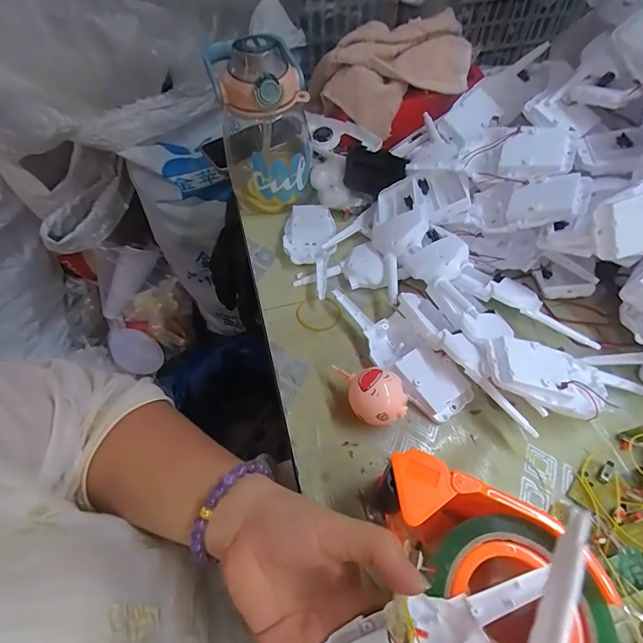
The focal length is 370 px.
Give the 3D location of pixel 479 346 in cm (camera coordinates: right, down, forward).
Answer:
(14.4, 2.3, 33.9)

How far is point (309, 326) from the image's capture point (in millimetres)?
402

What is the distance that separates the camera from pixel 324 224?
472 millimetres

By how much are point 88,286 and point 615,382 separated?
1.278 meters

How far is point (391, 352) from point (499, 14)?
3.882 feet

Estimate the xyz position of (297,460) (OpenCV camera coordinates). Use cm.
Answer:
(-2.1, 11.9, 31.8)

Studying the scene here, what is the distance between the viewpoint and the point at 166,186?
683 mm

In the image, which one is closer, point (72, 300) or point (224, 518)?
point (224, 518)

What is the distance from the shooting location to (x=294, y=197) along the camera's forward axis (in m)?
0.491

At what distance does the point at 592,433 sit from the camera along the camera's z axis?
32.7cm

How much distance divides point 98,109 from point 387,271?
0.562 meters

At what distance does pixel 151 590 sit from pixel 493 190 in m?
0.479

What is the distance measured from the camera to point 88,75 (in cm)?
69.6

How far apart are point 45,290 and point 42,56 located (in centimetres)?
67.8

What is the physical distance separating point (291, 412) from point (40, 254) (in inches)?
39.81

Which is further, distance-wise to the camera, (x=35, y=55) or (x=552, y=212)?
(x=35, y=55)

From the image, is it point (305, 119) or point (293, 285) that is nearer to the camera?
point (293, 285)

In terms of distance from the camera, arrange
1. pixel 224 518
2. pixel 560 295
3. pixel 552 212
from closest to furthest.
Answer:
pixel 224 518
pixel 552 212
pixel 560 295

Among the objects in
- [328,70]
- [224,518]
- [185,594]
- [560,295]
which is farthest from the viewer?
[328,70]

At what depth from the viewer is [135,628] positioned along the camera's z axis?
0.225 m

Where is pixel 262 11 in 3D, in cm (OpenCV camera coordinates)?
(-9.9, -51.8, 62.2)

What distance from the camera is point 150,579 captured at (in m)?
0.257

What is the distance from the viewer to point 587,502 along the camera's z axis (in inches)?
11.54
